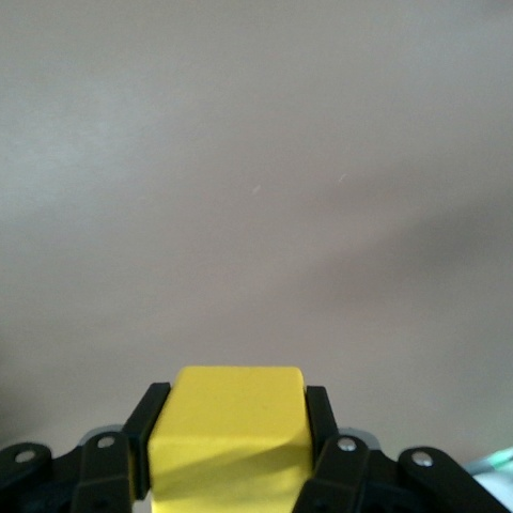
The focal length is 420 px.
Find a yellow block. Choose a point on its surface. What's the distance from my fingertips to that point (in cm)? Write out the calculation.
Where the fingertips would meet: at (240, 408), depth ≈ 16.4 cm
Yellow block: at (230, 444), depth ≈ 12.4 cm
Ahead = object depth - fingertip depth = 12.4 - 16.4 = -4.0 cm
Right of the fingertips ≈ 0.0 cm
Down from the fingertips ≈ -0.4 cm
Straight-line distance = √(ahead² + right² + down²) = √((-4.0)² + 0.0² + (-0.4)²) = 4.0 cm
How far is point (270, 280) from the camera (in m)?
0.50
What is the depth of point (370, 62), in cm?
44.1
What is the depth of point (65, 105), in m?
0.44
